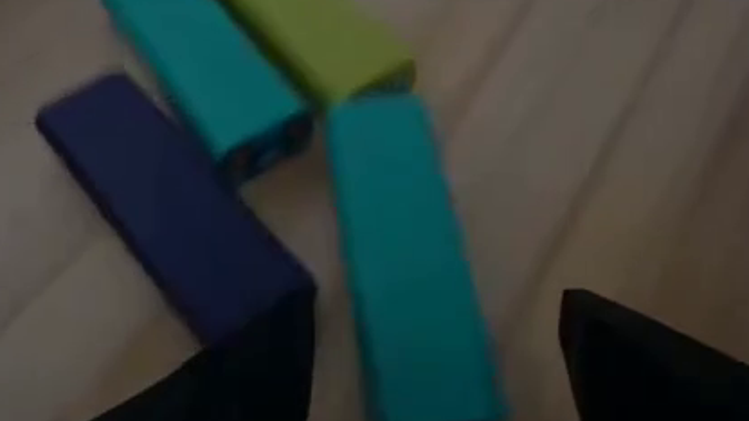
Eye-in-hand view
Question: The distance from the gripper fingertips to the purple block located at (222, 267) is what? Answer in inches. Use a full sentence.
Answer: Measured from the fingertips, the purple block located at (222, 267) is 1.7 in away.

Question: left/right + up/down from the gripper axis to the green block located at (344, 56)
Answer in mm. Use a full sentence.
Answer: The sideways and vertical offset from the gripper's axis to the green block located at (344, 56) is 21 mm left and 43 mm up.

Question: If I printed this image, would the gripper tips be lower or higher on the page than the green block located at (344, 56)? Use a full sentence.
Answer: The gripper tips are lower in the image.

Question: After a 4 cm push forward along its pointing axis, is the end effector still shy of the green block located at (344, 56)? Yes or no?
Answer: yes

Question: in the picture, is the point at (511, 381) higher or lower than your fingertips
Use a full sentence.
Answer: In the picture, the point at (511, 381) appears lower than the fingertips.

